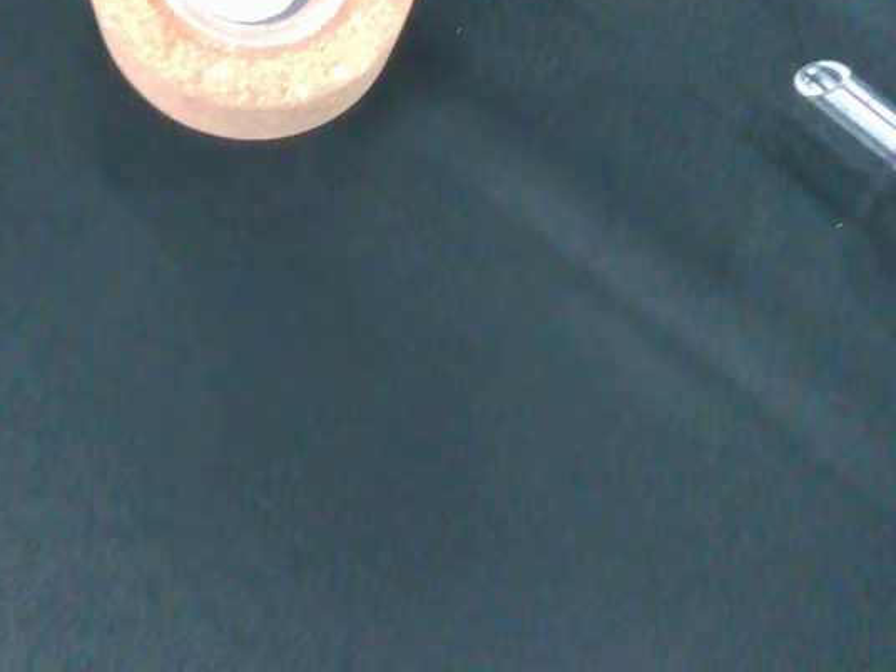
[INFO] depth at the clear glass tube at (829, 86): 11.0 inches
